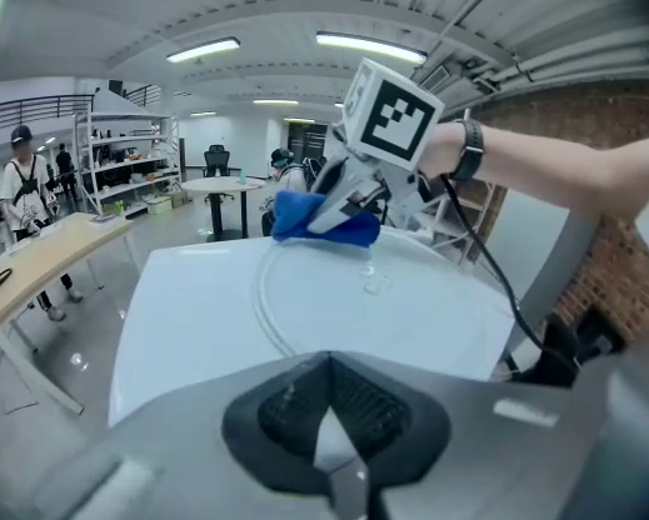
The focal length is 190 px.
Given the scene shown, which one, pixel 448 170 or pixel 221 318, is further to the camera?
pixel 448 170

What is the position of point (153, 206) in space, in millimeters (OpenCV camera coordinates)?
(-3119, -972, 2626)

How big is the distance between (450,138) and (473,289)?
18.9cm

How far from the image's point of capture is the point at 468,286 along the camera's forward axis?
217 millimetres

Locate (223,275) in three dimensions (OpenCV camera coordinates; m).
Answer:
(-0.102, 0.016, 0.175)

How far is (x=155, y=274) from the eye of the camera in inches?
6.05

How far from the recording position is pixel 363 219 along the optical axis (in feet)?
0.729

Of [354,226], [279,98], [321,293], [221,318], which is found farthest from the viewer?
[279,98]

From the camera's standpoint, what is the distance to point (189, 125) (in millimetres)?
4126

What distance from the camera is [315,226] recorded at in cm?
21.8

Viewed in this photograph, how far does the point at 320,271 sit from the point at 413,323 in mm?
106

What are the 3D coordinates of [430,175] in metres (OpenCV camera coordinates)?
(0.118, -0.093, 0.182)

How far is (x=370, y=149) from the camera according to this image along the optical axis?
5.42 inches

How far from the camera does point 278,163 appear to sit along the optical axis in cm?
154.3

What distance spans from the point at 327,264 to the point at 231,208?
12.534 feet

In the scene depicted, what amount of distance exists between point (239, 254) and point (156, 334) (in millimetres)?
119

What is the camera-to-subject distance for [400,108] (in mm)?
118

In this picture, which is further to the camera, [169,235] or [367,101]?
[169,235]

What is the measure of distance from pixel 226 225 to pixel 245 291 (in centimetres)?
295.8

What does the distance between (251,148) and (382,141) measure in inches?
228.57

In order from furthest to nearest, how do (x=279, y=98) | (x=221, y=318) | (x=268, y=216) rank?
(x=279, y=98), (x=268, y=216), (x=221, y=318)

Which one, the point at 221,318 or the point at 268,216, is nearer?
the point at 221,318

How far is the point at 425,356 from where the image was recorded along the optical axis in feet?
0.446
